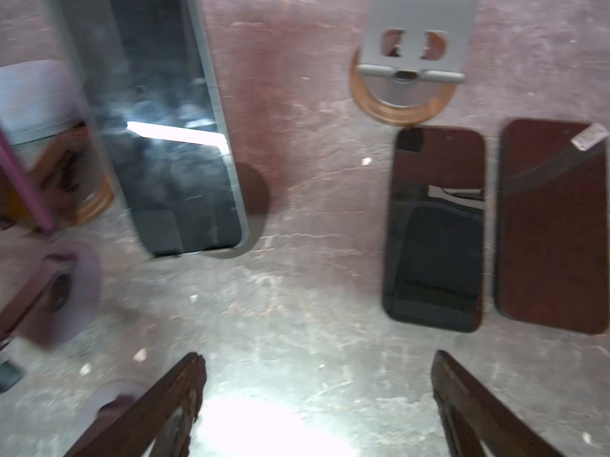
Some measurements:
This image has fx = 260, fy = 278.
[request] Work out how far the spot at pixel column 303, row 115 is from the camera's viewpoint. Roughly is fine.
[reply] around 0.24 m
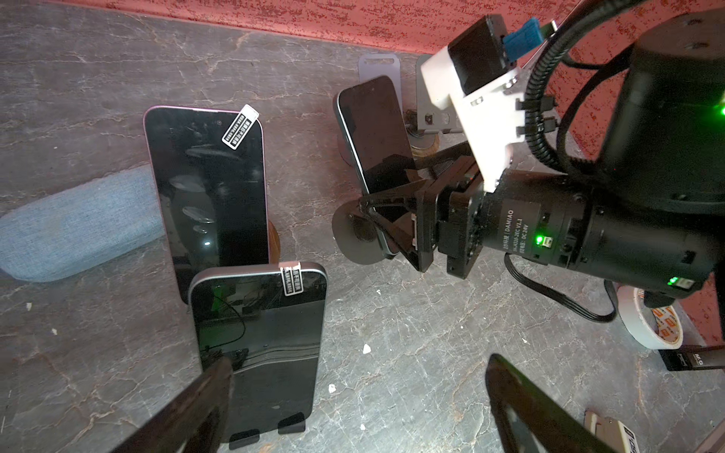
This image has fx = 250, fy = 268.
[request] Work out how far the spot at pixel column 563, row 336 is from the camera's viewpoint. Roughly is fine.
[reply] around 0.35 m
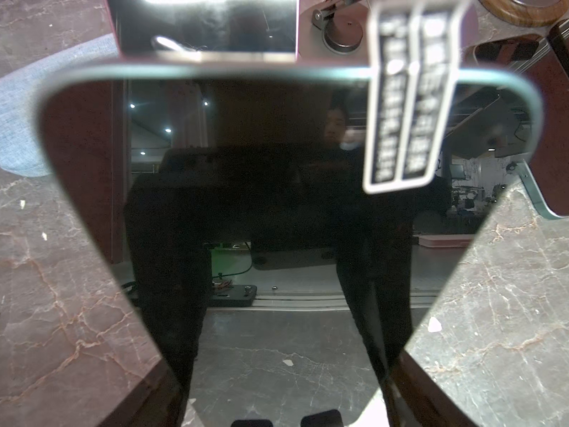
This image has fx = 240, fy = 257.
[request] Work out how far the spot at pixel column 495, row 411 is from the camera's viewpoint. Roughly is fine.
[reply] around 0.15 m
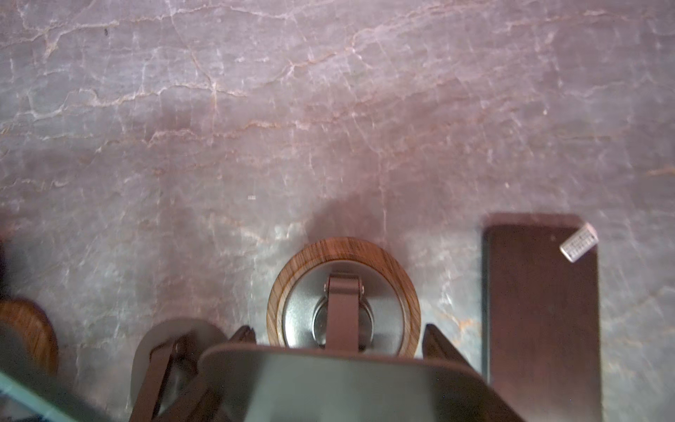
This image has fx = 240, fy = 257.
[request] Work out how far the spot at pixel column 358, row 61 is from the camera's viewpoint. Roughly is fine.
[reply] around 0.20 m
